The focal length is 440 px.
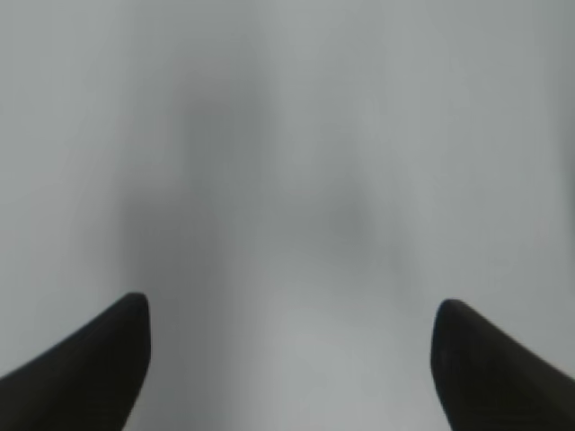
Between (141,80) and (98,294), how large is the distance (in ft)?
0.42

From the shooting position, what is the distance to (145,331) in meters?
0.12

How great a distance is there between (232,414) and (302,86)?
0.18 metres

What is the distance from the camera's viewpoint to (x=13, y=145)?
0.26 meters

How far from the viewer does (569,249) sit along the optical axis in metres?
0.24

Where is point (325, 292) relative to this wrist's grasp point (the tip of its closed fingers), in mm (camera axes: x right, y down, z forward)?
(18, 15, 121)

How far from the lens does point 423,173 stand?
0.824ft

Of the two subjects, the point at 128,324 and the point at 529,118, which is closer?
the point at 128,324

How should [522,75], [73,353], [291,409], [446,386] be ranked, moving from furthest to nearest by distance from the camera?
[522,75] → [291,409] → [446,386] → [73,353]

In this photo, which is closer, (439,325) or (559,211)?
(439,325)

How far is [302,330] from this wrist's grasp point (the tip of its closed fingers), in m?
0.12

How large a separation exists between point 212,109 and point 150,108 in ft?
0.12

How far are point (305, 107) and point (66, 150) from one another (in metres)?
0.14

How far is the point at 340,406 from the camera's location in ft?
0.76

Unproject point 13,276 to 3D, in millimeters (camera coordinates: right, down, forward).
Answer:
(-152, 42, 246)

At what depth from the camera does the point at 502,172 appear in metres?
0.25

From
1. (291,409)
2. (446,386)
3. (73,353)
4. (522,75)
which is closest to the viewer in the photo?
(73,353)

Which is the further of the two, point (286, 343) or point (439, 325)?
point (286, 343)

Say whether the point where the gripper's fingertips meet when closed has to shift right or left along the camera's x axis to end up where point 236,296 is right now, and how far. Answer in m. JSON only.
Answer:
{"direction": "left", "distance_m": 0.031}

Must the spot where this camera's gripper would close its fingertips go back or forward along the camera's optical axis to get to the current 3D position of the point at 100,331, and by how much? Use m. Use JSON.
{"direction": "back", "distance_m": 0.025}

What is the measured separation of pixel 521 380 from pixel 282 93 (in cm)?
21.0

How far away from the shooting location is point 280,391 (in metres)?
0.23

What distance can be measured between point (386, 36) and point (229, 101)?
102mm

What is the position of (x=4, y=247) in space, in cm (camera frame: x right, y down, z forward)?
(-15.8, 2.6, 24.9)

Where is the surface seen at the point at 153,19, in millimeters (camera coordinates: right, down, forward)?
(-83, -111, 274)

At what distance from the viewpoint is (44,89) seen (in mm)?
267

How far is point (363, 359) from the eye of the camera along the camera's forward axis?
23.4 centimetres
